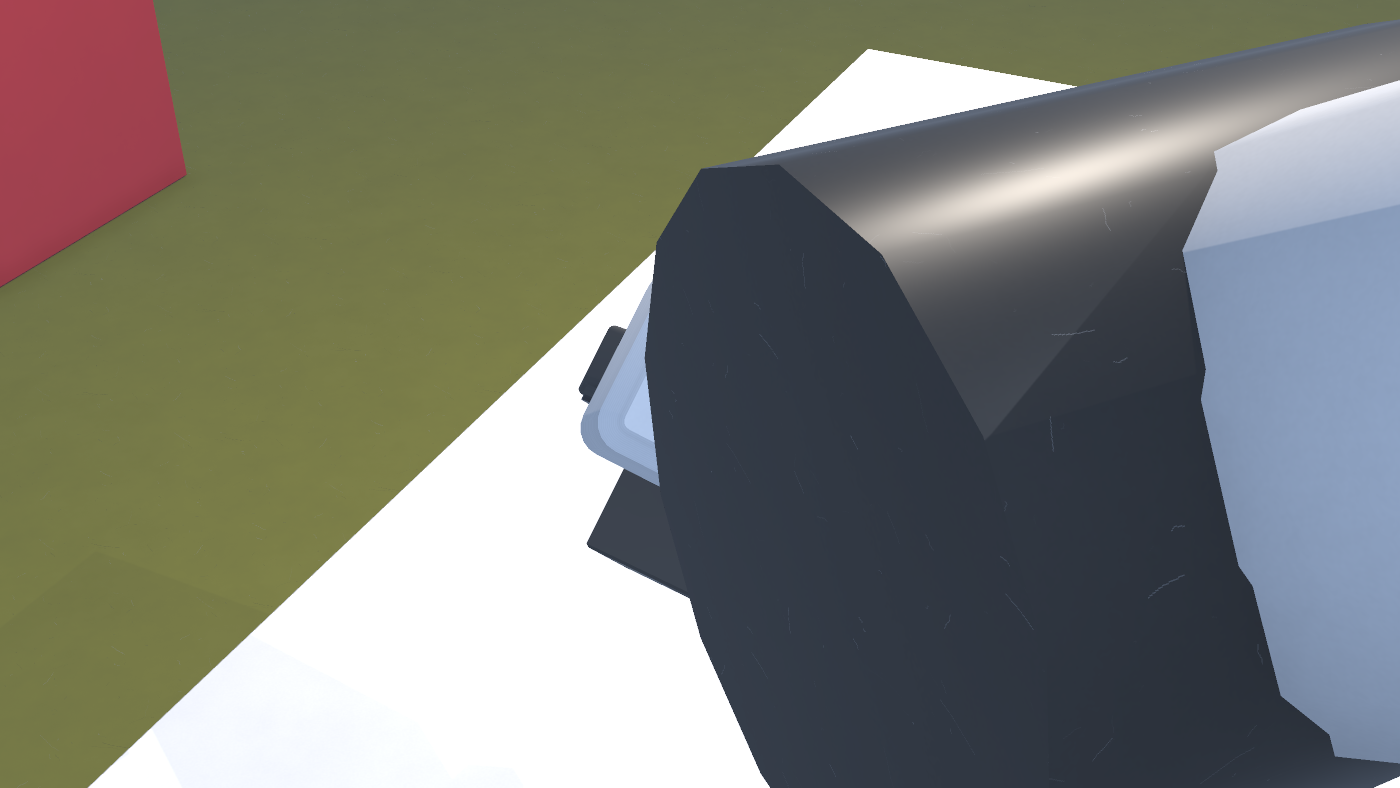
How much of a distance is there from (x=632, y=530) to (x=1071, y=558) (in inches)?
12.04

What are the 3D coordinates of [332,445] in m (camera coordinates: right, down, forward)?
(-0.408, 0.057, 1.848)

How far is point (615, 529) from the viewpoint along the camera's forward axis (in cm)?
46.7

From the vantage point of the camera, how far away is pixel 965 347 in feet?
0.551

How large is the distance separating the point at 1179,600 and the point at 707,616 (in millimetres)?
95

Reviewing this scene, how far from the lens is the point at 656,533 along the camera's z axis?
462 millimetres

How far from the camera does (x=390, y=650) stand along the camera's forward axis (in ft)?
1.915

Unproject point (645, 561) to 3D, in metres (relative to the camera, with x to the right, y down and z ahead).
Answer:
(-0.015, 0.046, 0.460)

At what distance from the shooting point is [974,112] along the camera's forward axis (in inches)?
8.53

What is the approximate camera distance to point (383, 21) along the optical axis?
113.87 inches

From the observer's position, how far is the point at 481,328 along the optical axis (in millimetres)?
2051

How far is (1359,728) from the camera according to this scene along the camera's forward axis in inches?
7.01

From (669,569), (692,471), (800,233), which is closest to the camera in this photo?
(800,233)

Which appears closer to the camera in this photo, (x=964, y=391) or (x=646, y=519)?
(x=964, y=391)

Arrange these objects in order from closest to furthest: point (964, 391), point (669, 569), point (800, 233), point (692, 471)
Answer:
1. point (964, 391)
2. point (800, 233)
3. point (692, 471)
4. point (669, 569)

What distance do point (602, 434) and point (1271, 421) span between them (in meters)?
0.204

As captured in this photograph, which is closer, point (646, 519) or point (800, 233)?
point (800, 233)

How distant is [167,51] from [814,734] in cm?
278.7

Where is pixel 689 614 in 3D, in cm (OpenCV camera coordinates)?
(-0.4, 7.9, 59.9)

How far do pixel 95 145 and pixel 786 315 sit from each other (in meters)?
2.206

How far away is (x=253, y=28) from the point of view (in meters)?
2.868

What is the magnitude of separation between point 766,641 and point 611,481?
0.437 meters
